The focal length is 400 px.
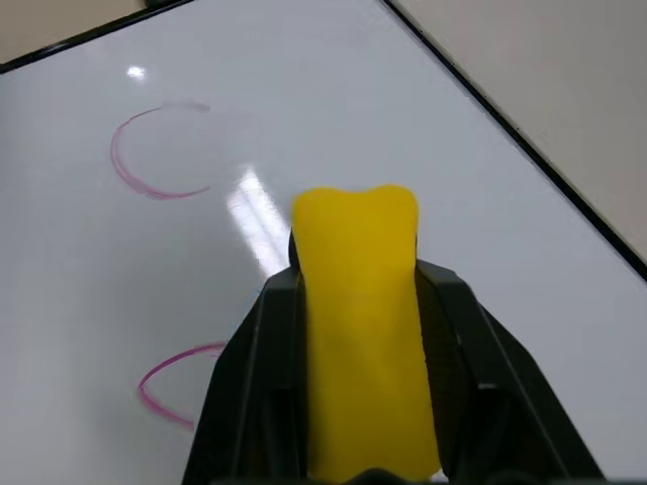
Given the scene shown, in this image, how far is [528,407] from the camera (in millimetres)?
60

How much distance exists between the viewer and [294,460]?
6.9cm

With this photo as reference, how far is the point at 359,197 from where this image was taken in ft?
0.35

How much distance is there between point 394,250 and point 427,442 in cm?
4.2

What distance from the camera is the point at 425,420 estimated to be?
7.9 cm

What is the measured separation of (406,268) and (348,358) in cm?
2.6

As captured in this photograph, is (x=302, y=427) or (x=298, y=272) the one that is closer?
(x=302, y=427)

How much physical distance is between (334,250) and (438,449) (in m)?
0.05

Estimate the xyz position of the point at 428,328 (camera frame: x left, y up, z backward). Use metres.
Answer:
(-0.022, -0.018, -0.082)

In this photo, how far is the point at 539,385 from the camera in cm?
6.4

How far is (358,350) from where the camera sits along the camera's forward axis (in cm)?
8.3

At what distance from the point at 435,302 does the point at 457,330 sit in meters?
0.01

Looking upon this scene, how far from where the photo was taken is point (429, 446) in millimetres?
79

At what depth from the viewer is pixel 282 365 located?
0.210ft

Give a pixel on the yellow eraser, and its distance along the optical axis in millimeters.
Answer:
(359, 312), 86 millimeters

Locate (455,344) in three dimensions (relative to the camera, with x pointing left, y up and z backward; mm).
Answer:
(-23, -17, -66)

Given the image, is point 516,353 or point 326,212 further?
point 326,212
